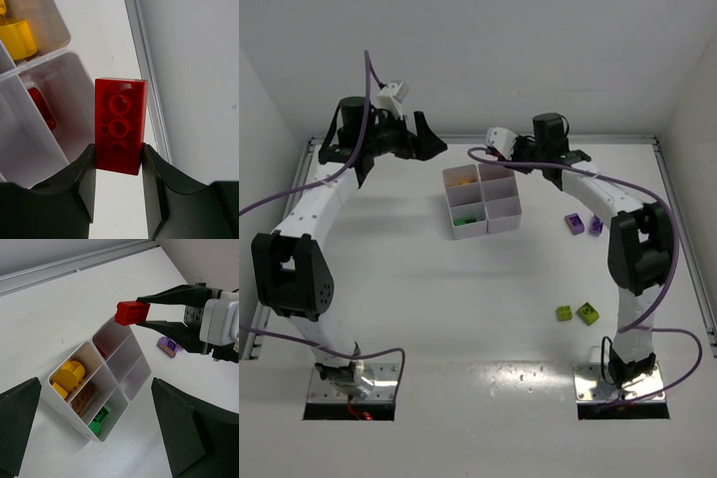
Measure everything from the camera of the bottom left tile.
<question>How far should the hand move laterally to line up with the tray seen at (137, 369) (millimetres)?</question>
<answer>84 mm right</answer>
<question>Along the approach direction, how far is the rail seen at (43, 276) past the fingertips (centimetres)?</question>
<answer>39.3 cm</answer>
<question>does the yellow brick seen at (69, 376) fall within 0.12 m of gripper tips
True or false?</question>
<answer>false</answer>
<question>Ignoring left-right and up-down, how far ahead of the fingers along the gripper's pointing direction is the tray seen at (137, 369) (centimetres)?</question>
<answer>18.1 cm</answer>
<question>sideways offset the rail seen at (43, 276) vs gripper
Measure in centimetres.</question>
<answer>14.4 cm left</answer>
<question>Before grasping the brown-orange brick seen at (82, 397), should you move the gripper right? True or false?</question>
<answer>false</answer>
